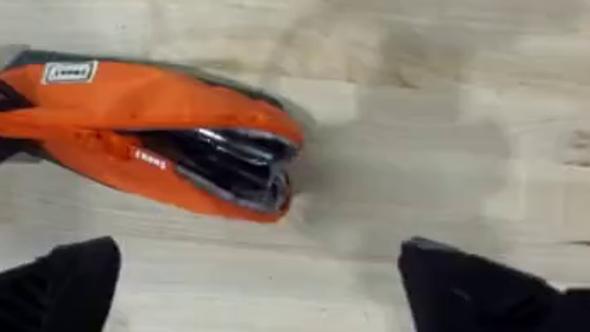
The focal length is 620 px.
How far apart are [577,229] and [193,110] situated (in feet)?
1.01

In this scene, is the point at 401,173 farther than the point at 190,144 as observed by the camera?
Yes

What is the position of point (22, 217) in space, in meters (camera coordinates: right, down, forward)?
(-0.221, 0.042, 0.489)

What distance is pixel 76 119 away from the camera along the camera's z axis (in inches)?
15.19

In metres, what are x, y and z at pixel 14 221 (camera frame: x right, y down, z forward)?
(-0.229, 0.045, 0.489)

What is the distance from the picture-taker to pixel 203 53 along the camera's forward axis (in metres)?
0.47

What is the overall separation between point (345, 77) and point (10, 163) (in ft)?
0.89

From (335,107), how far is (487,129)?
0.374 feet

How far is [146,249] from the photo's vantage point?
49.1 cm

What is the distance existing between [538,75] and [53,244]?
39.6 cm

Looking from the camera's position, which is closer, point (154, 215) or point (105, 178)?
point (105, 178)

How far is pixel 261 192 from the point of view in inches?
16.72

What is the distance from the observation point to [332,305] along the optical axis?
1.627 ft

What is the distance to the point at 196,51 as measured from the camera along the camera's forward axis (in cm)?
46.8

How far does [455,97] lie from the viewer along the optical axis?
1.544ft

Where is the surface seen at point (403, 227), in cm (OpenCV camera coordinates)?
(8.4, 4.8, 48.6)

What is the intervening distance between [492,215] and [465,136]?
0.215ft

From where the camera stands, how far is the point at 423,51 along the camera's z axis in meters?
0.47

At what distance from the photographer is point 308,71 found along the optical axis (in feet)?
1.54

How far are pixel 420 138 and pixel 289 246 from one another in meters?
0.13
